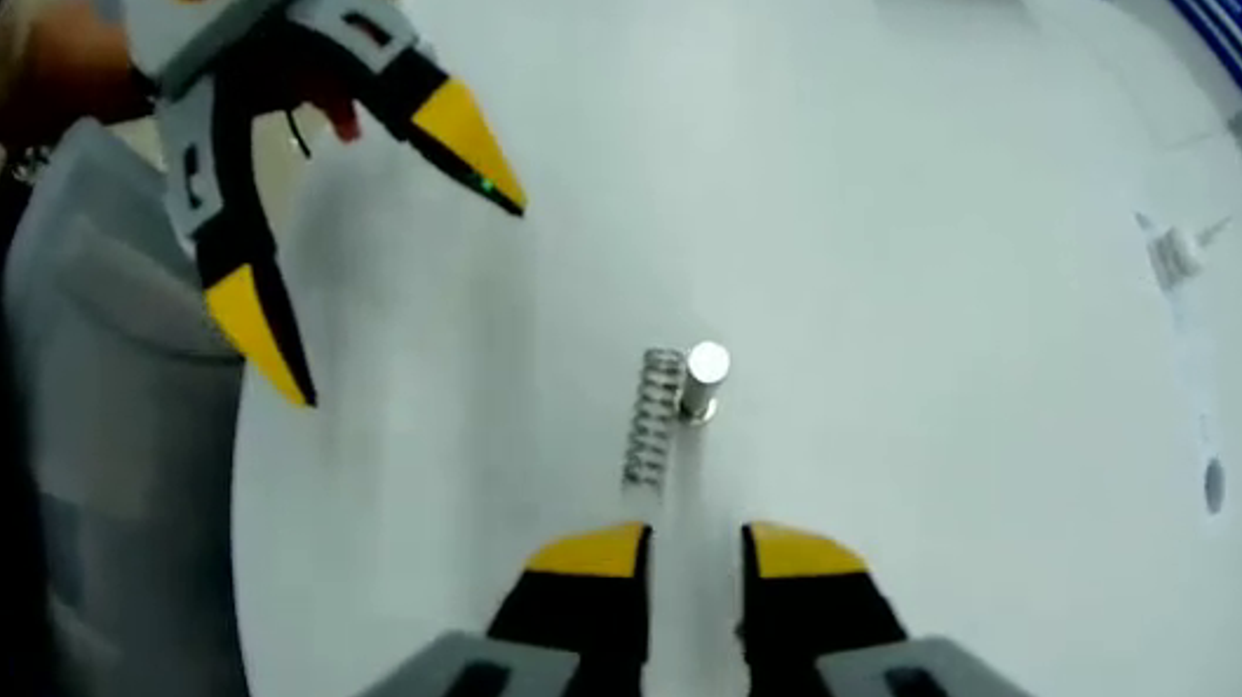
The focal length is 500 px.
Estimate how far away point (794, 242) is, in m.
0.226
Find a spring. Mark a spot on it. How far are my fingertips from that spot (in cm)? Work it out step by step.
Where the fingertips would meet: at (713, 518), depth ≈ 12.5 cm
Spring: at (660, 376), depth ≈ 19.0 cm
Ahead = object depth - fingertip depth = 19.0 - 12.5 = 6.5 cm
Right of the fingertips ≈ -1.9 cm
Down from the fingertips ≈ -2.9 cm
Total distance = √(ahead² + right² + down²) = √(6.5² + (-1.9)² + (-2.9)²) = 7.4 cm
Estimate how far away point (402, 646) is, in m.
0.133
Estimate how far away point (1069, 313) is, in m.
0.224
